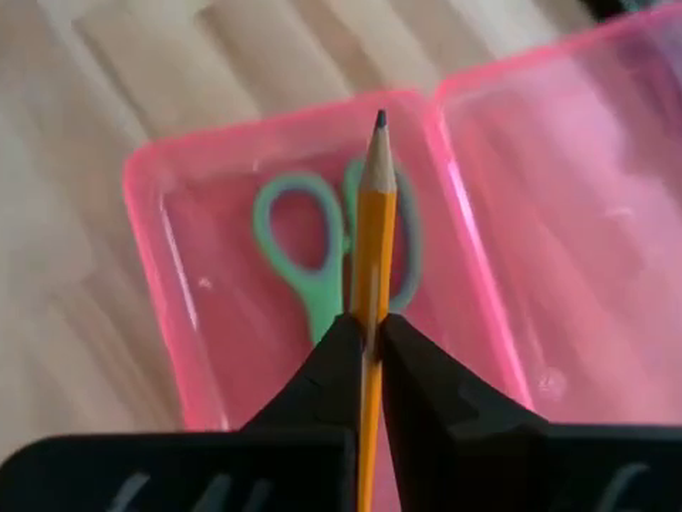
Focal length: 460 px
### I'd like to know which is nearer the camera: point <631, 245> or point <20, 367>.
point <20, 367>

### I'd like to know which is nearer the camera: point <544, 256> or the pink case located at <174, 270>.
the pink case located at <174, 270>

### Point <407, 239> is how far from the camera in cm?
21.6 cm

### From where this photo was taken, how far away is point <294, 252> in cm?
20.5 cm

